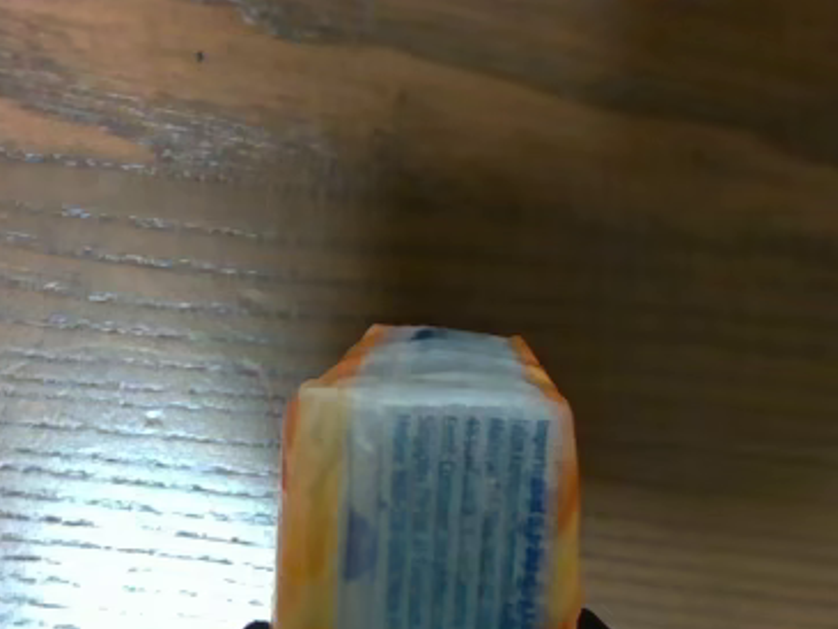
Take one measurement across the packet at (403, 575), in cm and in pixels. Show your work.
True span ≈ 3.0 cm
Edge pixels: (278, 575), (577, 575)
Span in pixels = 577 − 278 = 299 px
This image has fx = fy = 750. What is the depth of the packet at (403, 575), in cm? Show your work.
Depth = focal length × true span ÷ span in pixels = 750 × 3.0 ÷ 299 = 7.5 cm
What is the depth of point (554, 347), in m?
0.118
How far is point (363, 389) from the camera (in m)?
0.071
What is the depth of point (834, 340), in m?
0.120
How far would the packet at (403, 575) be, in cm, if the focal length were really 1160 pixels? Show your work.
Depth = focal length × true span ÷ span in pixels = 1160 × 3.0 ÷ 299 = 11.6 cm
